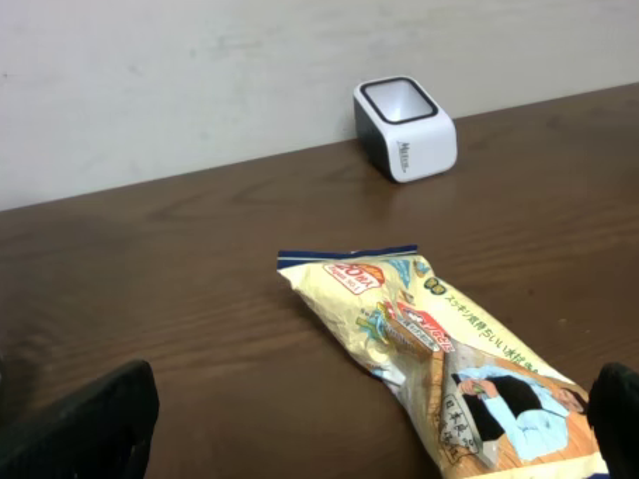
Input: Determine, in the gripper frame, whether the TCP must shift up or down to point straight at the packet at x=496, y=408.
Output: down
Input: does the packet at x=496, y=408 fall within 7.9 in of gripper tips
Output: yep
